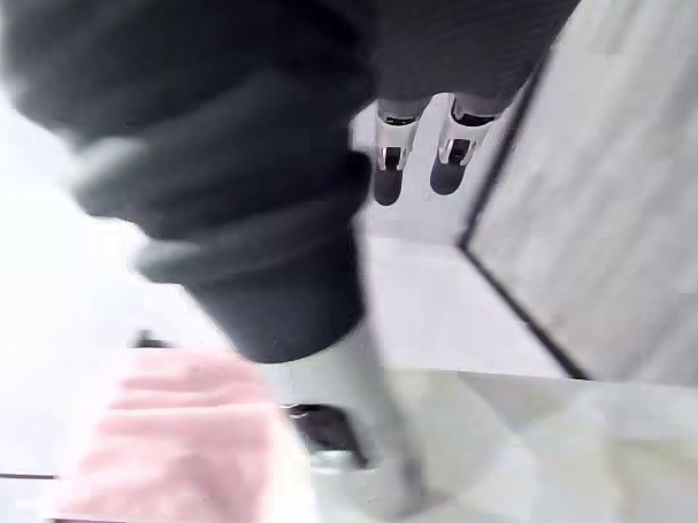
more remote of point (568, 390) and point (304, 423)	point (568, 390)
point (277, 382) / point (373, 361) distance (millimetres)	24
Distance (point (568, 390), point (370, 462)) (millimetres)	99
